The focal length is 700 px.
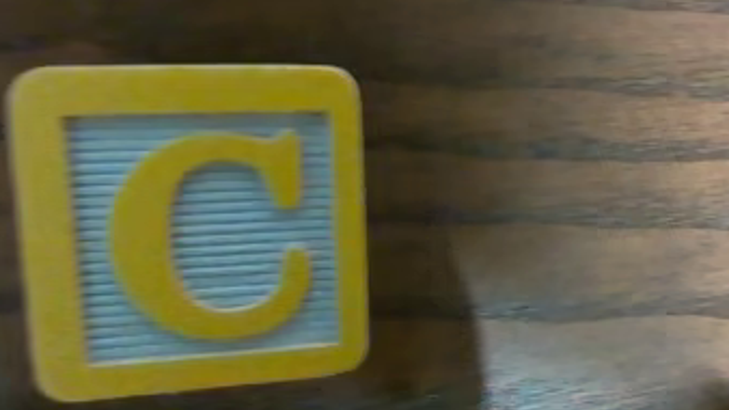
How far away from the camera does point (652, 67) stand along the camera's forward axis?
10.0 cm

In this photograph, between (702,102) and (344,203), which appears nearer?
(344,203)

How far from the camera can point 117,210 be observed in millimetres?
65

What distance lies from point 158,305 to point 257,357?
0.010m

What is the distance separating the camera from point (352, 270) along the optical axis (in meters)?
0.068

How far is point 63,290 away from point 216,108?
0.021 meters

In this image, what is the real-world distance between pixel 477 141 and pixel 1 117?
0.060 meters

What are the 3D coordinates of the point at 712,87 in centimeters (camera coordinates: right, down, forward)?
(5.4, -1.8, 10.2)

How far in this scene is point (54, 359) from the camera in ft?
0.217

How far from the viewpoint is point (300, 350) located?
0.224 ft

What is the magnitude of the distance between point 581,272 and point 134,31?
0.070 m

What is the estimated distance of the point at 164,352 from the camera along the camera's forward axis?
0.220 feet

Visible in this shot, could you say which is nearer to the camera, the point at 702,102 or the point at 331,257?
the point at 331,257

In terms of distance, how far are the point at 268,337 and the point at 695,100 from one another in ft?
0.243

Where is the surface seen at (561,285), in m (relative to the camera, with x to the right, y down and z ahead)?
(0.030, 0.012, 0.103)

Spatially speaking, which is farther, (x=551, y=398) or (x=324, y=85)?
(x=551, y=398)

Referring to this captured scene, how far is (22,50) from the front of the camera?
0.300 ft

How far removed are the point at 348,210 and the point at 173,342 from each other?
2.0cm

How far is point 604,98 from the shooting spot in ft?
0.328

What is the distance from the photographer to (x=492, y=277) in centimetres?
10.1

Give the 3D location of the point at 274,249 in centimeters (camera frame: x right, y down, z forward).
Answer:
(-0.8, 0.4, 6.7)
